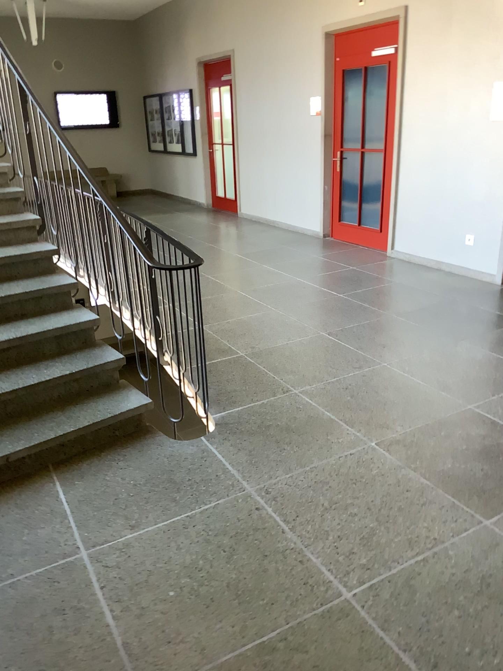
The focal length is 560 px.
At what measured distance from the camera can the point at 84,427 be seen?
2756 mm

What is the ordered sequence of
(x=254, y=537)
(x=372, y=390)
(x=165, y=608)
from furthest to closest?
(x=372, y=390), (x=254, y=537), (x=165, y=608)

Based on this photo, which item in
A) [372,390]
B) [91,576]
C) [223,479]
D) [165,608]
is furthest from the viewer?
[372,390]

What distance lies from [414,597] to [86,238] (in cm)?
249

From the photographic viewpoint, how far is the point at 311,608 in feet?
5.99

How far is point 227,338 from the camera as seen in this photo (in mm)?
4113

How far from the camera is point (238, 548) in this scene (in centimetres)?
210

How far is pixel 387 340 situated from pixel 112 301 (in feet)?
6.45

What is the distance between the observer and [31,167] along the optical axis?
4.19 m

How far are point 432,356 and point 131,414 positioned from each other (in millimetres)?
2004

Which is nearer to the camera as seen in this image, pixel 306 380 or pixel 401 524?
pixel 401 524

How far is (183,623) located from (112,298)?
5.94 ft

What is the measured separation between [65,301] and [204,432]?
1.28 meters

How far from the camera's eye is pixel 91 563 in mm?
2045

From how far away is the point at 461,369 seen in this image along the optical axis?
3.49 metres

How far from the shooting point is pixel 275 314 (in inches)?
179

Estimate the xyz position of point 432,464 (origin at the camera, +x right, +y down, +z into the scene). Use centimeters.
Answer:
(84, 63, 256)

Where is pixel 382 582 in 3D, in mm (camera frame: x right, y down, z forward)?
(457, 877, 1924)

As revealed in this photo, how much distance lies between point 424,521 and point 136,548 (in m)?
1.13

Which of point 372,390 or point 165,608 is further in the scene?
point 372,390

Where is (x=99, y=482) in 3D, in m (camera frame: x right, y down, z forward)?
(-0.68, 0.70, 2.52)

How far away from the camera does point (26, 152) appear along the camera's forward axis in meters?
4.09
